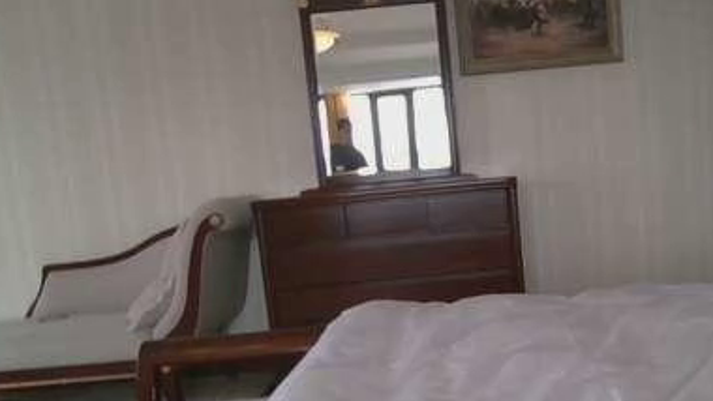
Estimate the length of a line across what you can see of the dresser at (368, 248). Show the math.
Actual size: about 113.7 cm
Edges: (263, 264), (517, 227)
Size in pixels = sqrt((517 - 263)^2 + (264 - 227)^2) = 257 px
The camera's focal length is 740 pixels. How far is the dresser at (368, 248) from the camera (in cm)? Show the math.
Depth = focal length * actual size / size in pixels = 740 * 113.7 / 257 = 327.4 cm
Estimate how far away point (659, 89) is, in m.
3.68
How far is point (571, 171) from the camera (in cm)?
372.5
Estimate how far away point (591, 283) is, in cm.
380.1
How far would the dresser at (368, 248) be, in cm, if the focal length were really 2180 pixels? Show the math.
Depth = focal length * actual size / size in pixels = 2180 * 113.7 / 257 = 964.5 cm
